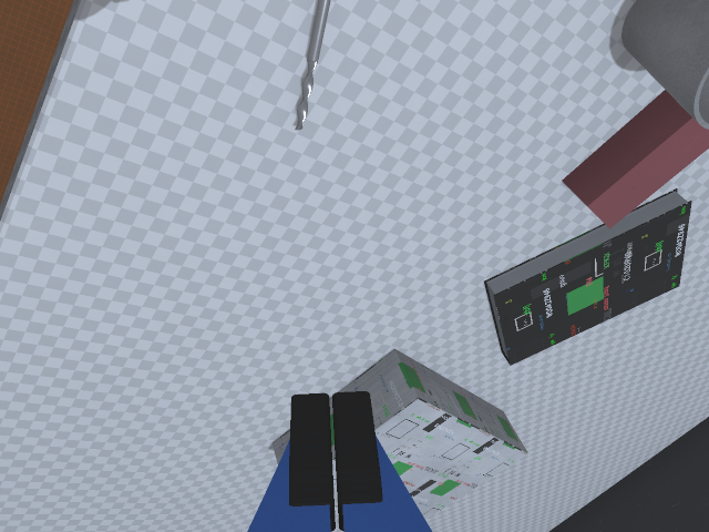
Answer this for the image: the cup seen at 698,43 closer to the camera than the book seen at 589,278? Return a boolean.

true

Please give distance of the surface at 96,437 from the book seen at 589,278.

My estimate is 46.3 cm.

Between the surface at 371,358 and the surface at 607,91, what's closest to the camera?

Going with the surface at 607,91.

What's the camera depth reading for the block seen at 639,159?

The camera is 45.7 cm from the block seen at 639,159.

